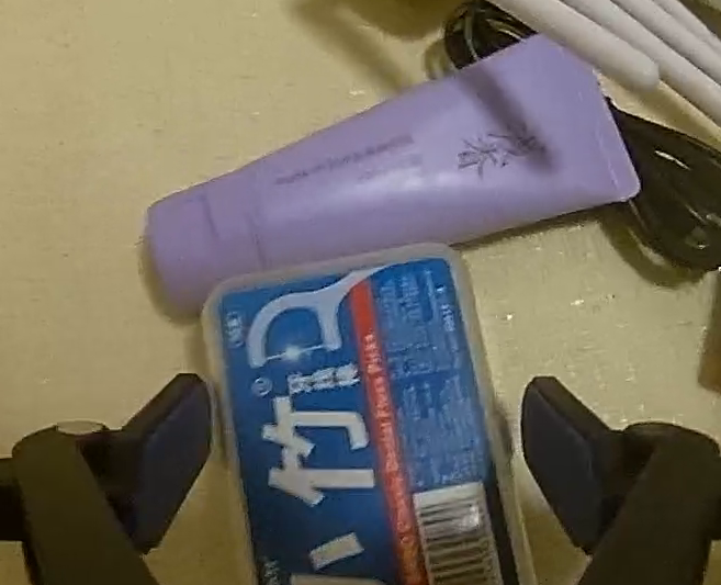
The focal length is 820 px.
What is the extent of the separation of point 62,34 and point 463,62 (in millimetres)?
117

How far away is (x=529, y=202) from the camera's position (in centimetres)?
18.4

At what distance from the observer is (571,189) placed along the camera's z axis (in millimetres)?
184

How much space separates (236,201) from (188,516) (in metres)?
0.073

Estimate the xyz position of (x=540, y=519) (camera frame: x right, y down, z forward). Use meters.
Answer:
(0.039, 0.051, 0.175)

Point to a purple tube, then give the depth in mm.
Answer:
[391, 165], 178 mm

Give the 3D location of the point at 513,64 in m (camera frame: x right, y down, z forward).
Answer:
(0.036, -0.053, 0.184)

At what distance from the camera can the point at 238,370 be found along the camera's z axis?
0.154m

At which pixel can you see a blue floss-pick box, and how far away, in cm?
(359, 396), 14.9 cm

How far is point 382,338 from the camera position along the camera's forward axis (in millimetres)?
152

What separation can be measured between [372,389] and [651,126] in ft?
0.327

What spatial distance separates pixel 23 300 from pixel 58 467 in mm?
117

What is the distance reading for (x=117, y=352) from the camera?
192 mm

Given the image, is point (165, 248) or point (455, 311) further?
point (165, 248)

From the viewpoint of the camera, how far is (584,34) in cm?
18.3

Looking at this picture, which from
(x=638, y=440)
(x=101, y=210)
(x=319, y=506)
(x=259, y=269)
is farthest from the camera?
(x=101, y=210)

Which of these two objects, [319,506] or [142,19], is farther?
[142,19]

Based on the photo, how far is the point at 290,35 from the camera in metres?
0.218

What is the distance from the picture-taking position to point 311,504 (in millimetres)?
145
